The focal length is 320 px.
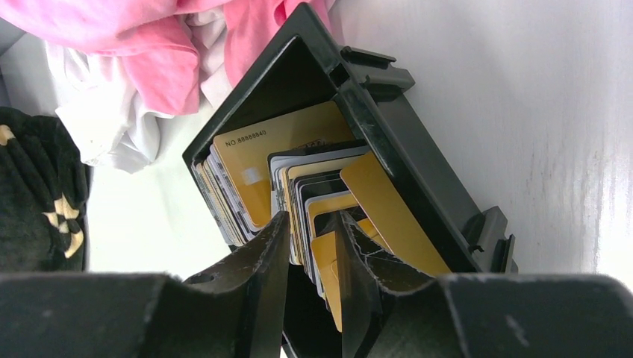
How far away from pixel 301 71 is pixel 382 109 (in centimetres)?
4.6

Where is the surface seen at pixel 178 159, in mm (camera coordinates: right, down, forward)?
(-142, -22, 336)

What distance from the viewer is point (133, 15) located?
18.0cm

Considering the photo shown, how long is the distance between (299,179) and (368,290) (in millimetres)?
99

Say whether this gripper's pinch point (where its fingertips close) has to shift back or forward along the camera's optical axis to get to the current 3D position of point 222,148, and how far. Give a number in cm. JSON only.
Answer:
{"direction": "forward", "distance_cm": 2.2}

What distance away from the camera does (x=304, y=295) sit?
184mm

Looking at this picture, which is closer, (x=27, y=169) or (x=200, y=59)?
(x=200, y=59)

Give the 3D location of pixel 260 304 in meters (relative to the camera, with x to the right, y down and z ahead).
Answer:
(-0.013, 0.030, 0.078)

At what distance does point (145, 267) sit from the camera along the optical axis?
434 mm

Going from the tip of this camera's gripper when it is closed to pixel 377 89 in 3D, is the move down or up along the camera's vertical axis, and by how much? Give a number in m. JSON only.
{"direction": "up", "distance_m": 0.056}

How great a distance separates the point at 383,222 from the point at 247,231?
70 millimetres

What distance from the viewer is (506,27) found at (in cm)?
15.4

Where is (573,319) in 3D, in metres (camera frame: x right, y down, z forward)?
(0.025, 0.013, 0.031)

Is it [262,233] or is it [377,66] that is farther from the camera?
[377,66]

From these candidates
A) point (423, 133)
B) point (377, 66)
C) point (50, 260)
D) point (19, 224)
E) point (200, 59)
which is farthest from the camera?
point (50, 260)

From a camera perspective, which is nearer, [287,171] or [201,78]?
[287,171]

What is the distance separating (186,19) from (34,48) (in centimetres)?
43.6

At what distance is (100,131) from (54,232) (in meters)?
0.350

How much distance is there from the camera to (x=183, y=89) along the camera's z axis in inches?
10.16

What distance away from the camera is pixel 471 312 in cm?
3.1

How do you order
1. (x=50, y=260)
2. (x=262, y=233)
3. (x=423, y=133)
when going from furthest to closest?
(x=50, y=260)
(x=423, y=133)
(x=262, y=233)

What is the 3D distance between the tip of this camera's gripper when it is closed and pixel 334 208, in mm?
16

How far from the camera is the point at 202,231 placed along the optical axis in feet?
1.114

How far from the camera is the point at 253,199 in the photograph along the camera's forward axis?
0.556 feet

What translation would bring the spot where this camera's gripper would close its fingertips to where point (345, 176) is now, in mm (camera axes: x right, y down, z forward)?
(17, -19, 12)

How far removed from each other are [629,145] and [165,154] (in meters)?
0.364

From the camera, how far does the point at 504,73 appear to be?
0.159 metres
